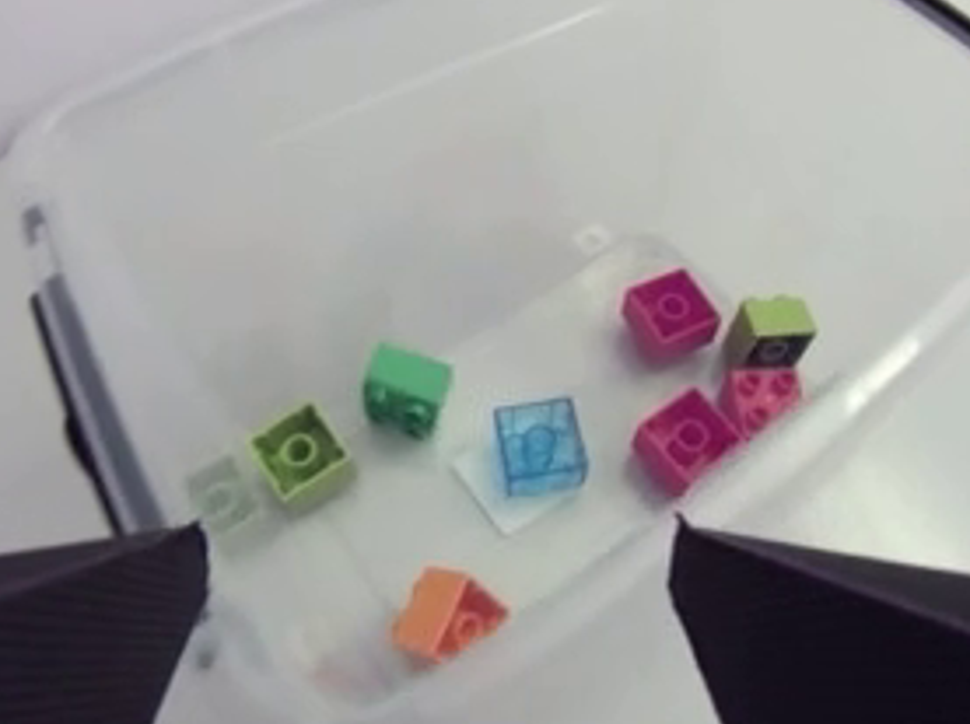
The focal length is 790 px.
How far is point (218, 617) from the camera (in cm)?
11.9
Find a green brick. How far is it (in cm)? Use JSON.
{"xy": [302, 456], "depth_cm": 31.3}
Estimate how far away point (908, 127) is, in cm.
24.2
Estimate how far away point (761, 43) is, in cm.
28.2
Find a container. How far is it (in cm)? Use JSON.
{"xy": [628, 96], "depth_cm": 31.6}
